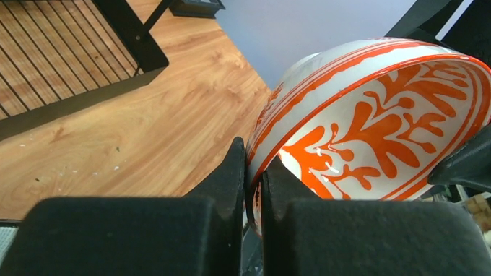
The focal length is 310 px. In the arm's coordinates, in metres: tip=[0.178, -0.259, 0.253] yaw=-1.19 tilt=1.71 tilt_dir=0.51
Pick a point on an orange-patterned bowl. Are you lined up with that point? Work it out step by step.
Orange-patterned bowl: pixel (380, 102)
Spot straight below the gripper: (253, 144)
Error right in the picture ≈ 0.038 m
Error up in the picture ≈ 0.018 m
Picture right, in the arm's axes = (cos(yaw), sin(yaw)) = (cos(-1.19), sin(-1.19)) = (0.372, -0.928)
Picture up, in the arm's axes = (-sin(yaw), cos(yaw)) = (0.928, 0.372)
Move = error right × picture right + error up × picture up = 0.038 × (0.372, -0.928) + 0.018 × (0.928, 0.372) = (0.031, -0.029) m
New position = tip + move = (0.178, -0.259) + (0.031, -0.029) = (0.209, -0.288) m
Length of the move = √(0.031² + (-0.029)²) = 0.042 m
Lined up (within 0.02 m)? 0.042 ≥ 0.02, so no
